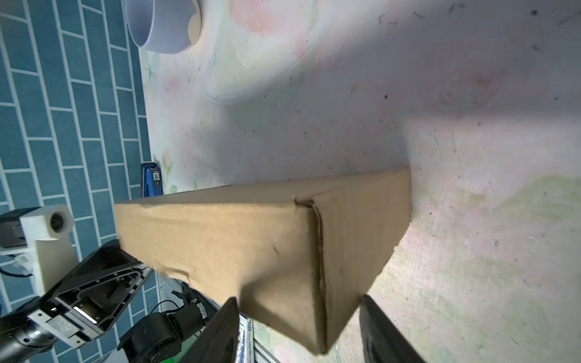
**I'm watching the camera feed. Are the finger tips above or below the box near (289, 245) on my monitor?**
below

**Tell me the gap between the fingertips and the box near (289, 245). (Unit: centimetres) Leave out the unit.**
3.8

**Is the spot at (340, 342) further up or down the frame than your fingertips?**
down

